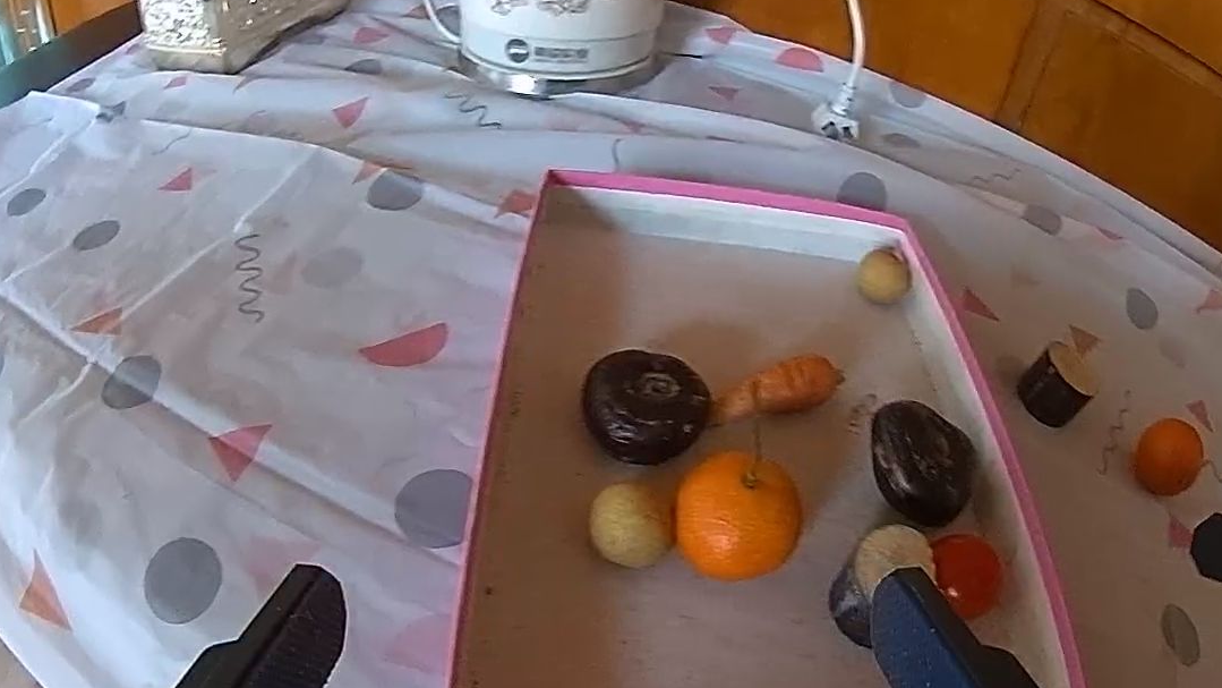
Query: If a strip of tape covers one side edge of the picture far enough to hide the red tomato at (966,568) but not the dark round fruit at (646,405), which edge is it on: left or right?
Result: Right
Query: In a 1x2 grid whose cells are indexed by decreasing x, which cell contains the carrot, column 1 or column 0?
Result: Column 0
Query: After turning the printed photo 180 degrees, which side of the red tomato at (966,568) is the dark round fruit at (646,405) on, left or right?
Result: Right
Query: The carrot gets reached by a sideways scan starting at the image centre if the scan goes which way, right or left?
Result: Right
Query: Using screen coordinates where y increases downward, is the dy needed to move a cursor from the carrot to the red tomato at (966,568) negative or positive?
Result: Positive
